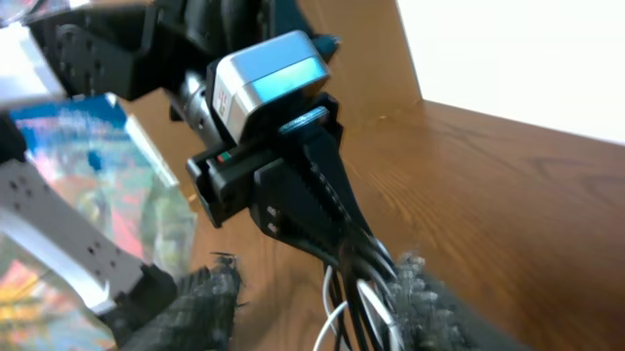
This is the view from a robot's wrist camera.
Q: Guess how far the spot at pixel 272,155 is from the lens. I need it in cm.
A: I'd estimate 17.2cm.
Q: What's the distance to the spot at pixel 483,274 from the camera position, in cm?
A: I'd say 40.6cm.
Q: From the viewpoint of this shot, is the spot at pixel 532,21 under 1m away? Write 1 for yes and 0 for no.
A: 1
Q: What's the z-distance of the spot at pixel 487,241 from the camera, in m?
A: Close to 0.448m.
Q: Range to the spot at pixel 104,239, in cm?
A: Estimated at 39.2cm.
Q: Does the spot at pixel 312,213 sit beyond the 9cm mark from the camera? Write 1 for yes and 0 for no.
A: 1
